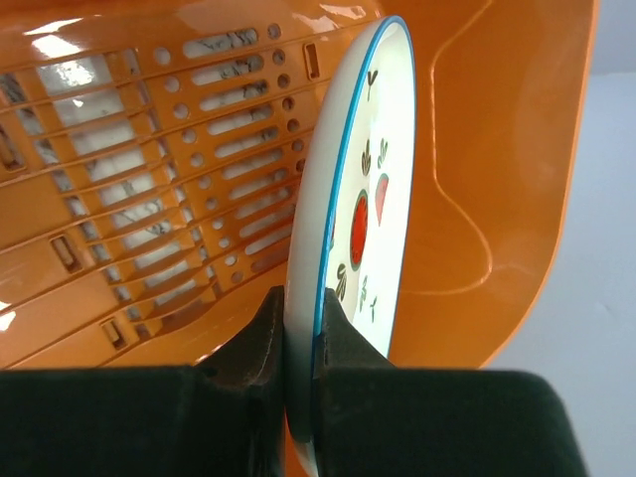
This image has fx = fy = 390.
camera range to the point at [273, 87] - 27.6 centimeters.
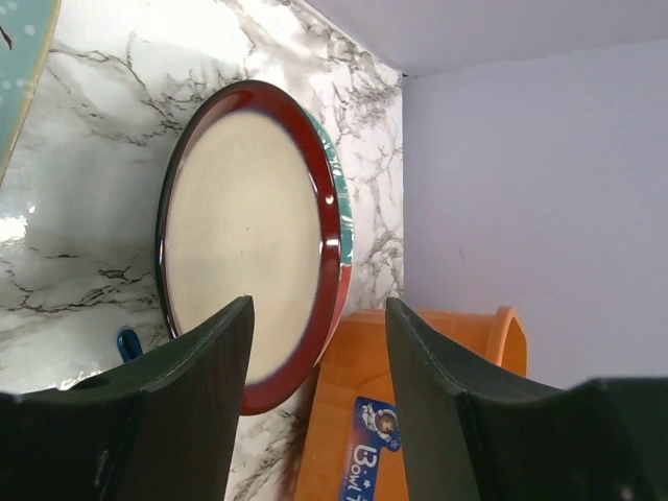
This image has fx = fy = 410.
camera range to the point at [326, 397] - 34.2 centimeters.
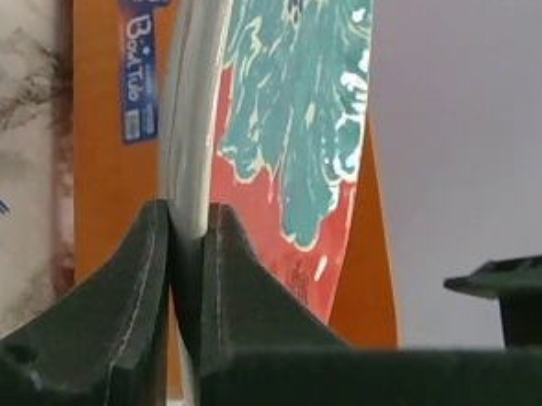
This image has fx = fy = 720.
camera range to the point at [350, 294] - 64.9 centimeters.
